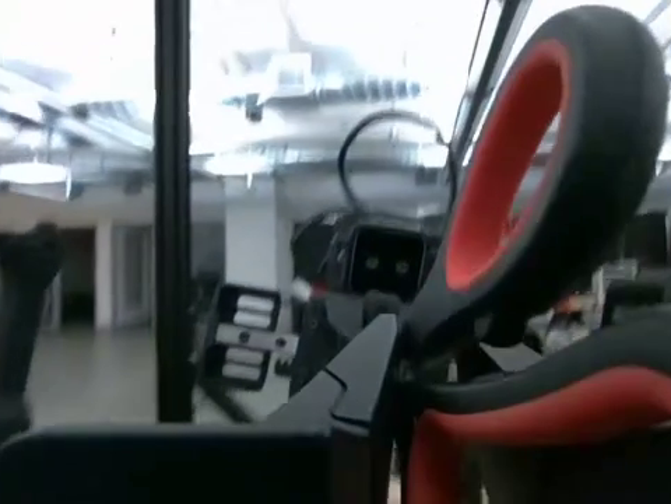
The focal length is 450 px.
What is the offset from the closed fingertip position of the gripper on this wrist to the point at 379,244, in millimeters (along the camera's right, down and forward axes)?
(6, -24, 165)

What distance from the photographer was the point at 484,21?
2802 millimetres

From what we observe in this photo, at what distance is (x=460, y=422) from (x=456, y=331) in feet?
0.05

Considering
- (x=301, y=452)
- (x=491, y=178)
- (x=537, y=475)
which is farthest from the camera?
(x=491, y=178)

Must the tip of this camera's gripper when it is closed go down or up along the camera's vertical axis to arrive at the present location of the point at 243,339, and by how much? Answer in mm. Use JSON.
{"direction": "down", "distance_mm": 28}

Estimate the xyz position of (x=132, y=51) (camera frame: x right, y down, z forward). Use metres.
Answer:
(-1.344, -1.337, 3.125)

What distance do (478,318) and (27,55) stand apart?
3.93 metres

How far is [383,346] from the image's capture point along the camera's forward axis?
8.4cm

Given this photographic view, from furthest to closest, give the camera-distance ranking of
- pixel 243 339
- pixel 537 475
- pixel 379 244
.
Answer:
1. pixel 379 244
2. pixel 243 339
3. pixel 537 475

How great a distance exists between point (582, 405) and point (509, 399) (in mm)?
12

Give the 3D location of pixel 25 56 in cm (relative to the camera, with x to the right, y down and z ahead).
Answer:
(-203.7, -129.2, 317.4)

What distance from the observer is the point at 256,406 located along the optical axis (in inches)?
9.49

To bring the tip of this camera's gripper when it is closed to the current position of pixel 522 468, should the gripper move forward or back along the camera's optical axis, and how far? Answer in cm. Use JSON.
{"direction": "back", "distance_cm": 4.4}

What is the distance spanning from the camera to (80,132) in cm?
360.1

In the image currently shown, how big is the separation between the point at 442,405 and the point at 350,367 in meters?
0.02

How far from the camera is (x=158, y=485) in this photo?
37 millimetres

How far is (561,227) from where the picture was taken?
0.168 ft

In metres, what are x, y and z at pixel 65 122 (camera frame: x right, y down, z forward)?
(-2.014, -0.970, 3.565)

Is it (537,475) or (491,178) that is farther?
(491,178)

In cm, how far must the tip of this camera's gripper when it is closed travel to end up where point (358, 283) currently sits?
16.2

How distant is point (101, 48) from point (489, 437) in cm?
369.3

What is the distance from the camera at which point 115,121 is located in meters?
3.62

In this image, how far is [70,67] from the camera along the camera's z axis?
3247 millimetres

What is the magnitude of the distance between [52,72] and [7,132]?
0.58 meters

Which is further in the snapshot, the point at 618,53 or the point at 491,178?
the point at 491,178

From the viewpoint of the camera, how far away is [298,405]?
0.06 meters
